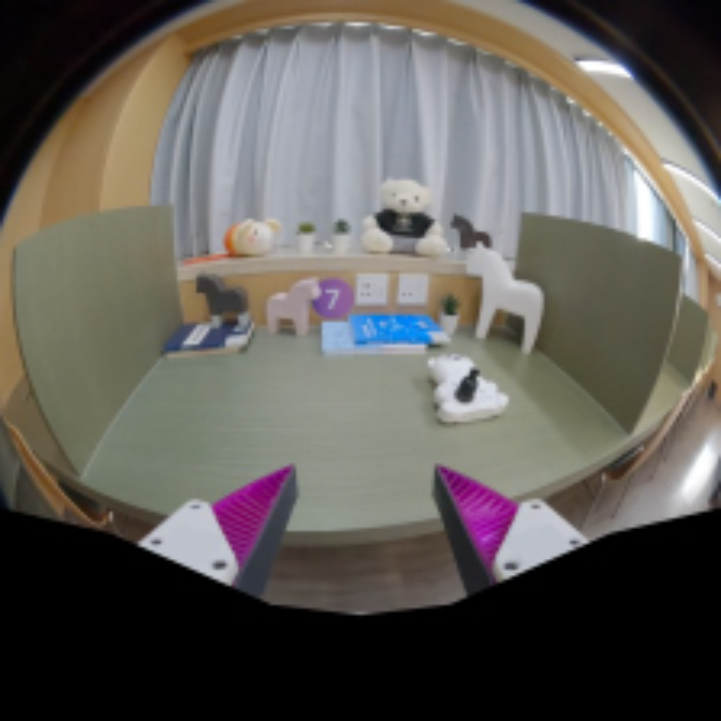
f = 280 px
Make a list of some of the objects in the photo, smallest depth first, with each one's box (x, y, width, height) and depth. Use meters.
1. white teddy bear: [428, 354, 81, 68], 0.489 m
2. dark blue book: [164, 322, 90, 35], 0.635 m
3. black horse figurine: [196, 274, 52, 51], 0.653 m
4. white horse figurine: [467, 245, 77, 109], 0.665 m
5. white horse figurine: [267, 277, 55, 58], 0.681 m
6. blue book: [322, 322, 103, 32], 0.689 m
7. orange and white plush toy: [225, 219, 55, 39], 0.692 m
8. blue book: [348, 315, 103, 29], 0.698 m
9. small potted plant: [438, 293, 22, 42], 0.750 m
10. white plush bear: [360, 180, 91, 78], 0.752 m
11. white power outlet: [354, 274, 35, 32], 0.753 m
12. purple round number sign: [312, 277, 42, 42], 0.757 m
13. small potted plant: [332, 219, 19, 35], 0.761 m
14. white power outlet: [396, 274, 32, 32], 0.764 m
15. black horse figurine: [451, 216, 41, 32], 0.776 m
16. small potted plant: [296, 222, 19, 32], 0.784 m

